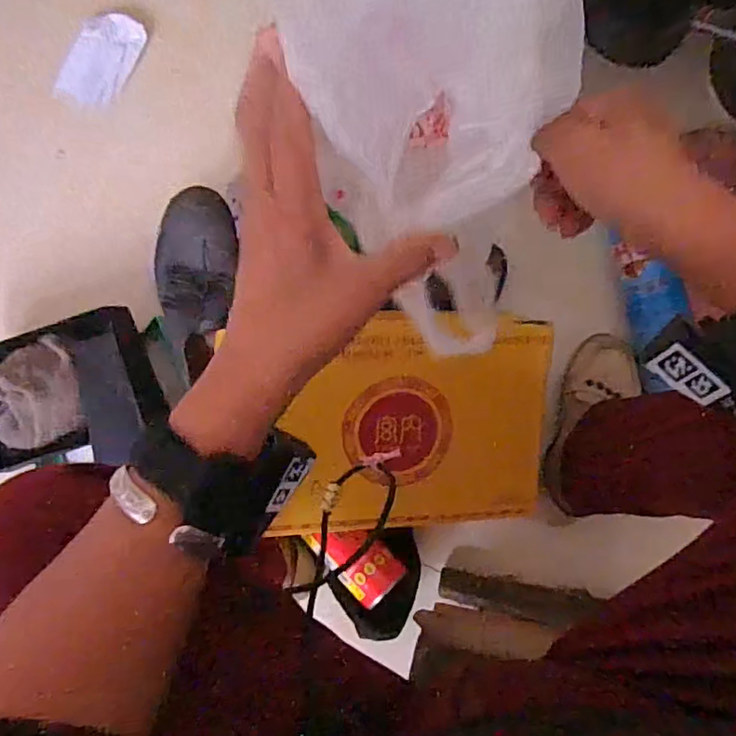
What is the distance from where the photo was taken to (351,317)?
295mm

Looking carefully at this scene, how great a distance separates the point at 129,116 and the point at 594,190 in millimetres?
718

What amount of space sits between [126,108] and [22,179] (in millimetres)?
176

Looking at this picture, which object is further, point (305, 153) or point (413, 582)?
point (413, 582)

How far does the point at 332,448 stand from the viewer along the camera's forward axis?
0.552 meters

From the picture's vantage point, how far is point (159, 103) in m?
0.819

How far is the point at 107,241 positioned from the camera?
0.821 meters

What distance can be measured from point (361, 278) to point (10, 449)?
2.056ft

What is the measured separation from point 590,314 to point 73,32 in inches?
31.86

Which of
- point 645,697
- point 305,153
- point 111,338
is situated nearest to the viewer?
point 305,153

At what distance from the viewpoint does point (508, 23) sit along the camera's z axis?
0.915 ft

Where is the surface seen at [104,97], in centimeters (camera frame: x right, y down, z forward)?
(-36.6, -37.4, 83.0)

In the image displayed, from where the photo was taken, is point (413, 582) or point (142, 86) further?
point (142, 86)

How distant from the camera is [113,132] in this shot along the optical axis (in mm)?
825

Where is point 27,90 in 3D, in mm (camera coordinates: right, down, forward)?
(-474, -383, 830)

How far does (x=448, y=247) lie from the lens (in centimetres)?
30.8

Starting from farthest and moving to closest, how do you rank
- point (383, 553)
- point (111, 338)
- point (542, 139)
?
point (111, 338) > point (383, 553) > point (542, 139)

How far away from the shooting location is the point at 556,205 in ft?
1.151

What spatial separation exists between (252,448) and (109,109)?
0.747 metres

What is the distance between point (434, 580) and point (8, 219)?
2.532 ft

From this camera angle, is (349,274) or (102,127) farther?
(102,127)

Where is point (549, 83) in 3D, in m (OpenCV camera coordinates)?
(0.093, -0.145, 0.311)

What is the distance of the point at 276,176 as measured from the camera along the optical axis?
0.280 metres
